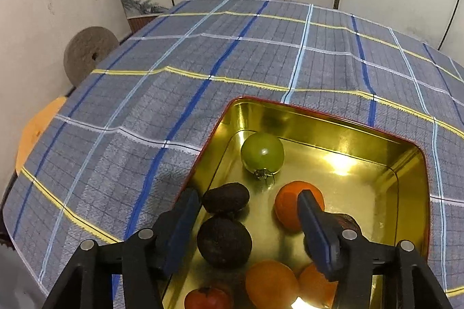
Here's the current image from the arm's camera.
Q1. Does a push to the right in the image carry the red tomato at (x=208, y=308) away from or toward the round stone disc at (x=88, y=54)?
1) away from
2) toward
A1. 1

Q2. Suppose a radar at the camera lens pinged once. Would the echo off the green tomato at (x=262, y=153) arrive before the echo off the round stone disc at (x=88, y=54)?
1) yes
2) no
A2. 1

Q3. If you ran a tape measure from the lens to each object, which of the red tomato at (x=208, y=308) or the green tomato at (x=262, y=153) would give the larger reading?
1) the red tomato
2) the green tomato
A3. 2

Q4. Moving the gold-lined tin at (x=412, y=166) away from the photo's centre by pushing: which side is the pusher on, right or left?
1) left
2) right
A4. 1

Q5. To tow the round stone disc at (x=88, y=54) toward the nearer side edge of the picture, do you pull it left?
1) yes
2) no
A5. 1

